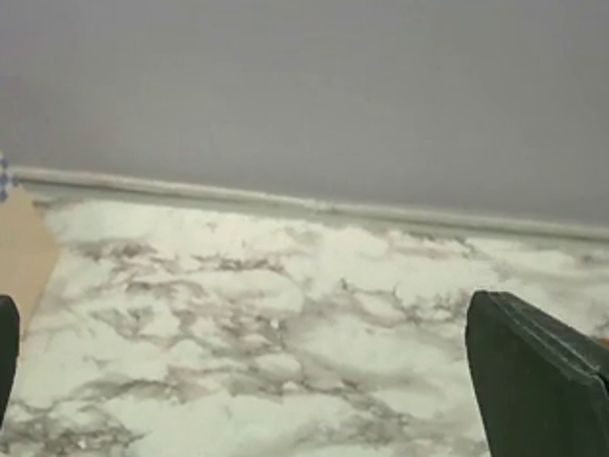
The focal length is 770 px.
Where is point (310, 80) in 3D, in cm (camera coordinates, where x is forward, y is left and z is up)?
(75.9, -0.5, 14.7)

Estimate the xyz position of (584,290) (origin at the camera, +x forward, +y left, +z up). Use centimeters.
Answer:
(72.8, -26.2, -5.8)

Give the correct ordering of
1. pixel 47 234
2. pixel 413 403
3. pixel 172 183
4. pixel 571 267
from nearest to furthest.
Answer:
pixel 413 403 → pixel 571 267 → pixel 47 234 → pixel 172 183

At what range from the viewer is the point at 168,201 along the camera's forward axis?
0.884 meters

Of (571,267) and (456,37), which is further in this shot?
(571,267)

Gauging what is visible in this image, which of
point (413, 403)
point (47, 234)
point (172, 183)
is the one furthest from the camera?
point (172, 183)

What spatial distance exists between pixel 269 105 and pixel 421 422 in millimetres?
351

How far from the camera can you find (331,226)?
2.710 feet

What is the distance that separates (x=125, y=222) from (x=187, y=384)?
0.245 m

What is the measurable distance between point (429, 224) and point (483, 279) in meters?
0.091

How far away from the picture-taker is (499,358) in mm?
135

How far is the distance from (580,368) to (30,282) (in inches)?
29.36

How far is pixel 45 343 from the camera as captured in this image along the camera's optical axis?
744 millimetres

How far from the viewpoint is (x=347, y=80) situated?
748 mm

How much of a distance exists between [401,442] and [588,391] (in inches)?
21.98

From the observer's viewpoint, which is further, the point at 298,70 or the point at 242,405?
the point at 298,70

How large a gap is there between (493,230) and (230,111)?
301 mm

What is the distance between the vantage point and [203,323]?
2.442 feet

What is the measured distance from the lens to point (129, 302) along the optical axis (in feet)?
2.534

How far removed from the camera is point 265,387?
68.3cm

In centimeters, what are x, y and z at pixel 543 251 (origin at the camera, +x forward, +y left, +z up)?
(77.1, -23.7, -2.3)

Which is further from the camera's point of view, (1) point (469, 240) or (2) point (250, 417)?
(1) point (469, 240)

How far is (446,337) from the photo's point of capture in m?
0.705
